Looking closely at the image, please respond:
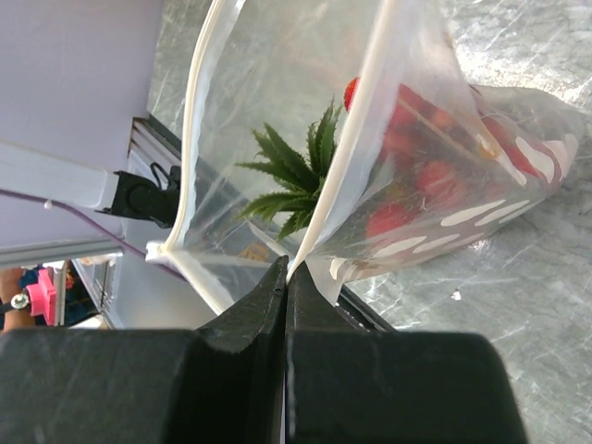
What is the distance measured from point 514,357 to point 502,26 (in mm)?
273

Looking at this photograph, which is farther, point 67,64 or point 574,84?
point 67,64

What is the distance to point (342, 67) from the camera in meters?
0.404

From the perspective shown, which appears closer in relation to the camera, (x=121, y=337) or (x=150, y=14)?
(x=121, y=337)

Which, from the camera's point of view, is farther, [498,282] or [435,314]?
[435,314]

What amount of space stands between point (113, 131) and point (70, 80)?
12.3 cm

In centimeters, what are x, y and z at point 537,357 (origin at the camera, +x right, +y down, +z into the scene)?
(19.1, 11.1, 29.1)

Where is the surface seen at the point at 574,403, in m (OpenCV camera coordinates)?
(0.210, 0.142, 0.277)

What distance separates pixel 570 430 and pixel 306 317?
320mm

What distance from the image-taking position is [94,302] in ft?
3.483

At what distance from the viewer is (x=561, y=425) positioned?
0.285 metres

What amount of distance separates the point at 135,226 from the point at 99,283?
32.8 cm

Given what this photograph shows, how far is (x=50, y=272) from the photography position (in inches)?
49.89

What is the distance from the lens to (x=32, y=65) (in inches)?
23.92

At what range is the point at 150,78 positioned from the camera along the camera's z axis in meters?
0.721

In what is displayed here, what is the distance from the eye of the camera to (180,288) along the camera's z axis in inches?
27.24

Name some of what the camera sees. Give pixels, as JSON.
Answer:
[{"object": "red strawberries", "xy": [441, 179]}]

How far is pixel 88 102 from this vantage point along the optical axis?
69.1 cm
